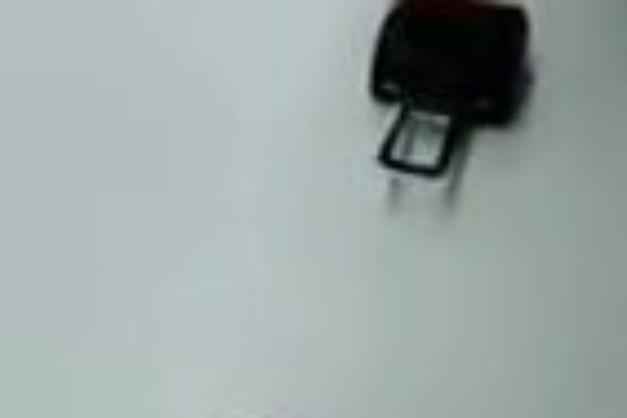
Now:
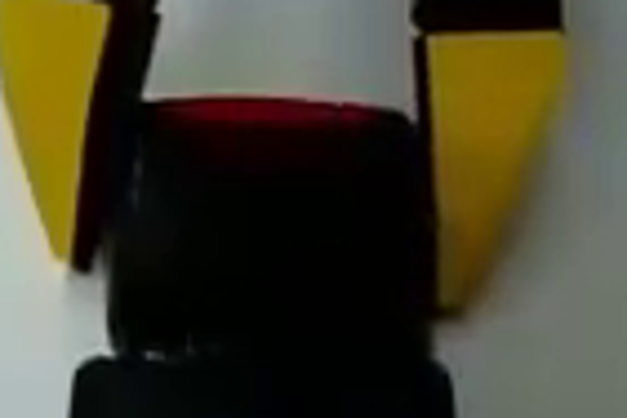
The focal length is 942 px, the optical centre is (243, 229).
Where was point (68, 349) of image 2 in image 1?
out of view
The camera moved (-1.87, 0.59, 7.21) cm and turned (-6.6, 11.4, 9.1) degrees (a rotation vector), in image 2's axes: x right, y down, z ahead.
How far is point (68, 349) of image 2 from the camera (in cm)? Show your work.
Same point in image 1: out of view, so can't triangulate
Depth ~ 15.6 cm
